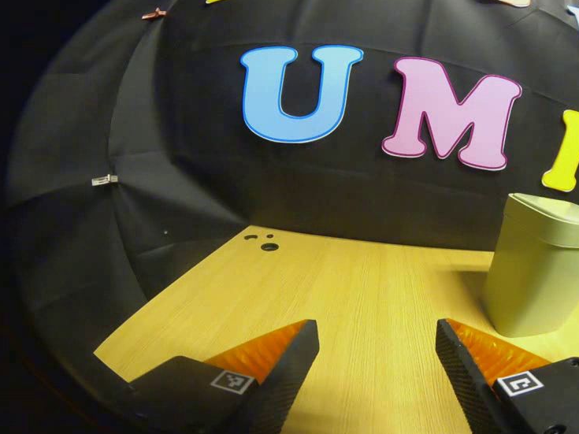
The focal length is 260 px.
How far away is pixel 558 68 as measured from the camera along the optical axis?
273 mm

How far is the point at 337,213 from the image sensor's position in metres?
0.739

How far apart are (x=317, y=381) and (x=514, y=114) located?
2.720 feet

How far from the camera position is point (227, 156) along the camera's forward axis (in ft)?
2.470

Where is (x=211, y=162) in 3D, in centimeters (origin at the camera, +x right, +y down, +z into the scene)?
(-26.0, -18.9, 77.2)

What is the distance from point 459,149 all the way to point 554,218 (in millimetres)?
391

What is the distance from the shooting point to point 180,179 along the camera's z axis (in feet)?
2.636

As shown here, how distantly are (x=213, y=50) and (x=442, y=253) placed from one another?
1.059m

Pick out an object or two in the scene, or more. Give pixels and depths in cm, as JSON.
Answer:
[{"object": "garbage bin", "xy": [544, 265], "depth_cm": 23.1}, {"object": "wooden table", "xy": [343, 300], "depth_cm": 49.8}]

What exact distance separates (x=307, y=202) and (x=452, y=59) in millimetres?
636

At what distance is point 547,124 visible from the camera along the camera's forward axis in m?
0.376

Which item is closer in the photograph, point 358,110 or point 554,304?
point 554,304

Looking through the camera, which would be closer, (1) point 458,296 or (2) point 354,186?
(1) point 458,296

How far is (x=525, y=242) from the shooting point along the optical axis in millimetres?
280

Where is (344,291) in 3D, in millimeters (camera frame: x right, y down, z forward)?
(114, 190, 529)

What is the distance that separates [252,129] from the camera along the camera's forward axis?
2.200 feet

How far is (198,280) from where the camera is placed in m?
0.566

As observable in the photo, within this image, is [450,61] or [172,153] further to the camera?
[172,153]
